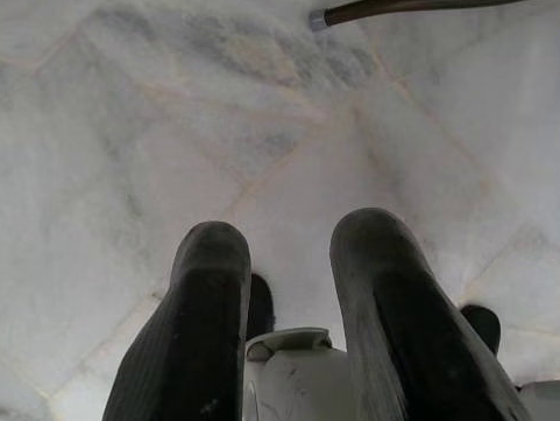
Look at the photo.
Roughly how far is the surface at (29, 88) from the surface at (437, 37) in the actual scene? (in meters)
approx 0.568 m
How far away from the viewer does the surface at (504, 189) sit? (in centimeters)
68.7 cm from the camera.
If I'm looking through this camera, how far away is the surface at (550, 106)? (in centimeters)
I'd say 70.0 cm.
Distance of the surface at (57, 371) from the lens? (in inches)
It's roughly 23.9 in from the lens.
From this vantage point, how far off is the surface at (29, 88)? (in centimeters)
The surface at (29, 88) sits about 62.1 cm away.
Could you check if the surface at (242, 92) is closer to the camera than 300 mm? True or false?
false
